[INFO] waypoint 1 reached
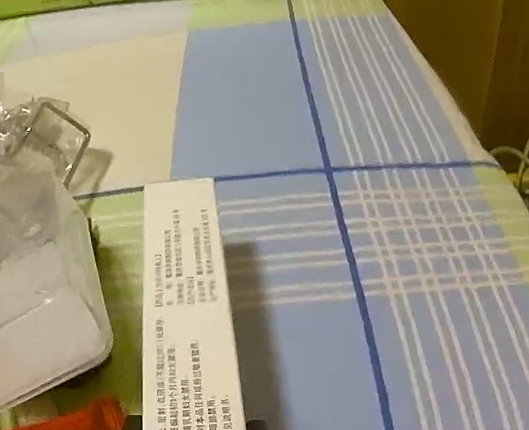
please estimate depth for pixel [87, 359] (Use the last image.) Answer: 16.3 cm.
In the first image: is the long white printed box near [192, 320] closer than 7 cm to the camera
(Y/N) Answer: N.
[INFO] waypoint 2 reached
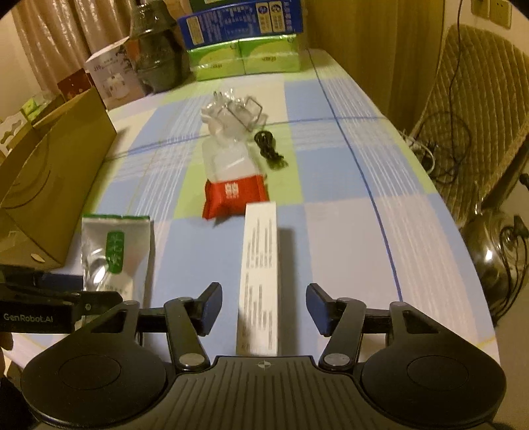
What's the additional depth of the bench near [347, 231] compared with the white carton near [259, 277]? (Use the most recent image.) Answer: 10.0 cm.
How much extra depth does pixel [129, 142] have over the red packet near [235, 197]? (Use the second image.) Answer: 16.6 cm.
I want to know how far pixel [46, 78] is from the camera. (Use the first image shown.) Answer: 35.9 cm.
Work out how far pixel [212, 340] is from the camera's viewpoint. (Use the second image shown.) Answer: 18.5 cm.
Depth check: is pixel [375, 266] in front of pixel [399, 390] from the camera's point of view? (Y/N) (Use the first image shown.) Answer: N.
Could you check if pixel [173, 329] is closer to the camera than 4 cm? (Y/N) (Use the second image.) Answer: N.
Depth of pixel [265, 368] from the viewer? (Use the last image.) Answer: 5.5 cm.
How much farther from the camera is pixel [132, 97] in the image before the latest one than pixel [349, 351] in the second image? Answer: 26.8 cm.
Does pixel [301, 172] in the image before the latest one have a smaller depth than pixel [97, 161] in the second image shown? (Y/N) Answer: Y.
